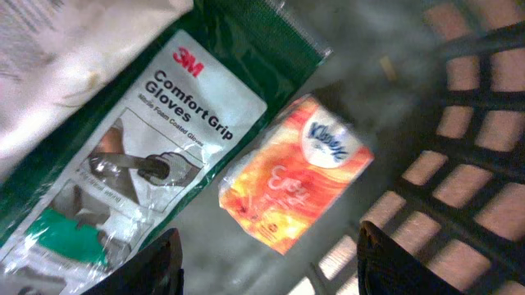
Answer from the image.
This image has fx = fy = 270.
**Tell me if the tool tip is pointed at the orange-red packet with no more than 5 centimetres of miss.**
yes

**How far forward, along the gripper's axis, is the orange-red packet from the tips of the jaws in centimeters? Round it.**
5

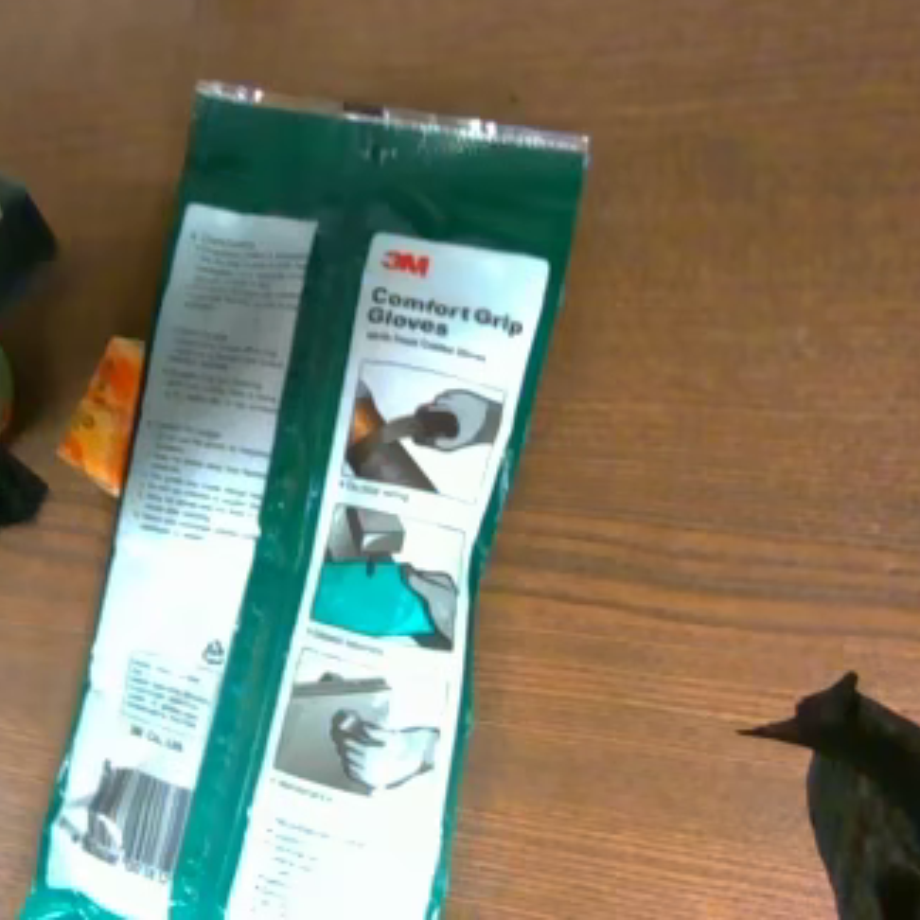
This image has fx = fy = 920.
**How far forward, along the gripper's axis, is the package at (373,237) from the tips of the jaws in centimeters? Round it.**
24

